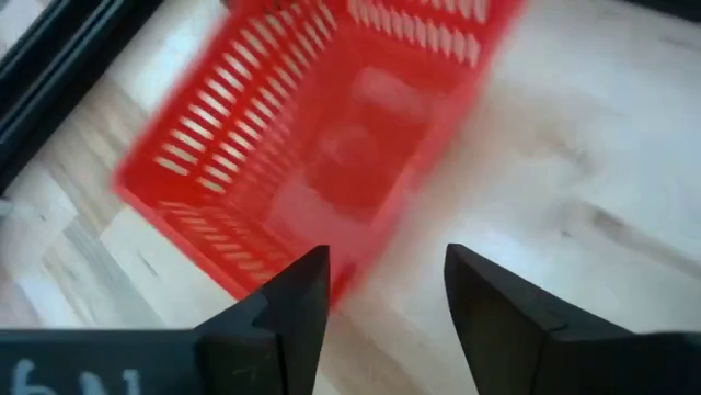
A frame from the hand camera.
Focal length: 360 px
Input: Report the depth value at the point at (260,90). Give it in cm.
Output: 19.9 centimeters
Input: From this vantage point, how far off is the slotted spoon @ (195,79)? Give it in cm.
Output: no slotted spoon in this image
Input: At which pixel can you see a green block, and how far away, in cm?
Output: not visible
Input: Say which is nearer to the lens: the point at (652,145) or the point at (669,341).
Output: the point at (669,341)
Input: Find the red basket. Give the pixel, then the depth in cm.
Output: (319,132), 20.3 centimeters
